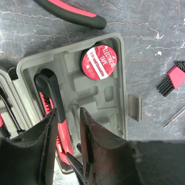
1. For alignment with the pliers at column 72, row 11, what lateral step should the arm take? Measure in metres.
0.004m right.
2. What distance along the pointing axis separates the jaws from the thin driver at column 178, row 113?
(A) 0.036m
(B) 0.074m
(B) 0.074m
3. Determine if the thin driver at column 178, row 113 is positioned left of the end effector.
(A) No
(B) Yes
(A) No
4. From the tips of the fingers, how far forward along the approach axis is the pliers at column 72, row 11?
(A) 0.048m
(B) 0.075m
(B) 0.075m
